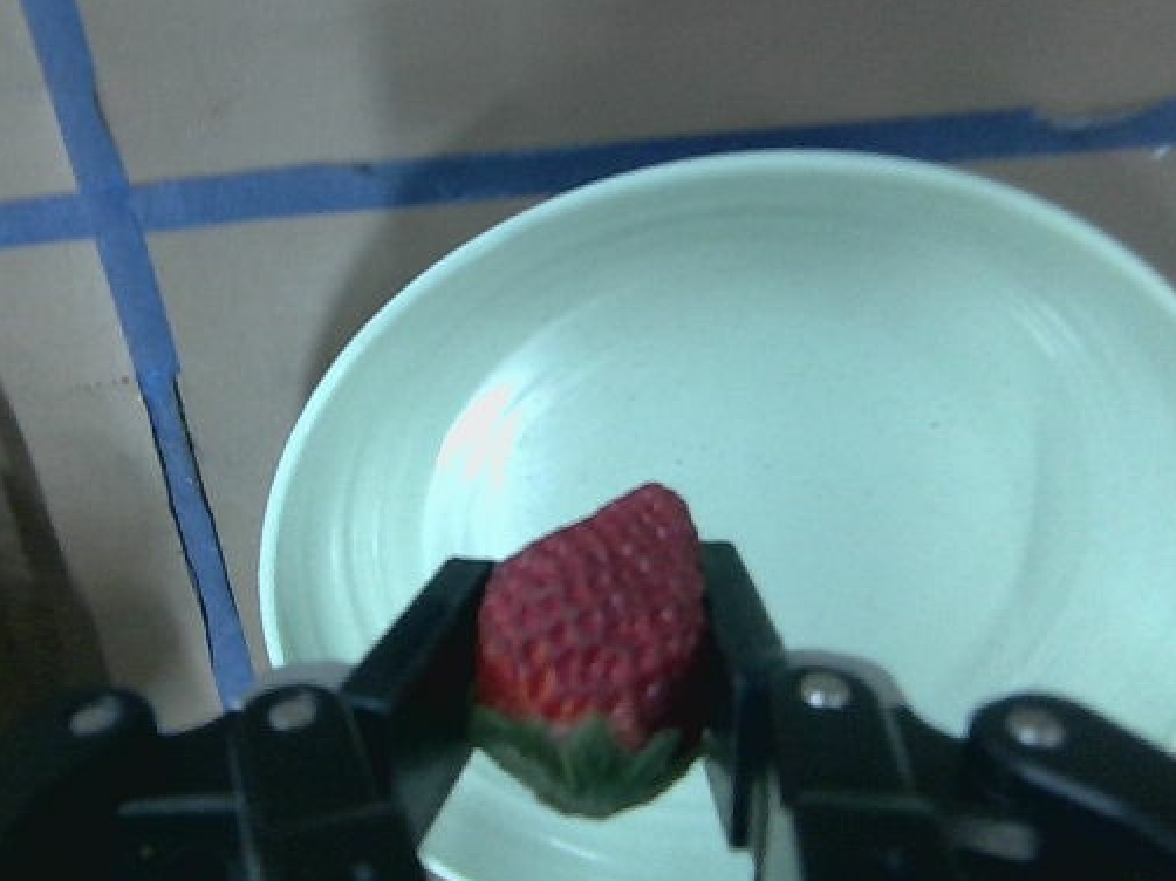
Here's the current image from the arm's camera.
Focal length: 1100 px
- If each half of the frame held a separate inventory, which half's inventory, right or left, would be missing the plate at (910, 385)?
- Left
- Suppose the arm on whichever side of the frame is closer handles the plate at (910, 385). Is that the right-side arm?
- Yes
